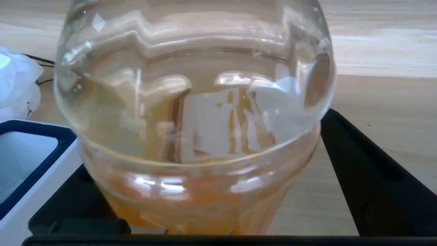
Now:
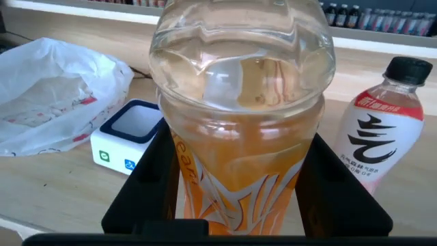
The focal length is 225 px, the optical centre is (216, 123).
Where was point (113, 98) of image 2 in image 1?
out of view
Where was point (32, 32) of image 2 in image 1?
out of view
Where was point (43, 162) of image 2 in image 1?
out of view
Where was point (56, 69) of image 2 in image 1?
out of view
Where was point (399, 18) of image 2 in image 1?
out of view
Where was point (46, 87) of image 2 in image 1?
out of view
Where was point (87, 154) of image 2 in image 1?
out of view
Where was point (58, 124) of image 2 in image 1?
out of view
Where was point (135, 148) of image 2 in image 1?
out of view
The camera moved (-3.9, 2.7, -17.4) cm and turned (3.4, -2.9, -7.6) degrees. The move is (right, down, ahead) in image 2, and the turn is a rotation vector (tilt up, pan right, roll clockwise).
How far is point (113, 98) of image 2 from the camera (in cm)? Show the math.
In image 1: out of view, so can't triangulate
Depth ≈ 44.0 cm
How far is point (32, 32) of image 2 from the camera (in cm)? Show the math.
In image 1: out of view, so can't triangulate
Depth ≈ 76.3 cm
